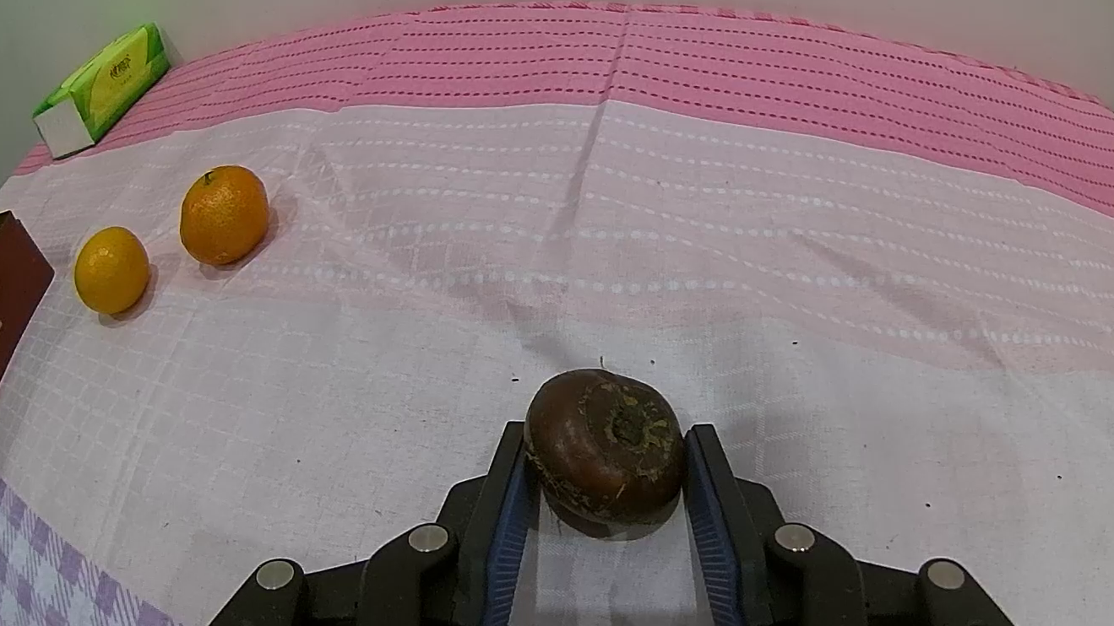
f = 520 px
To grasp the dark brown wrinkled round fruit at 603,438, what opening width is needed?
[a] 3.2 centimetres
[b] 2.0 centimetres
a
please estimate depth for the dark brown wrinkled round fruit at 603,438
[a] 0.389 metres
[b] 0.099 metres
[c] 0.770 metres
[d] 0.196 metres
b
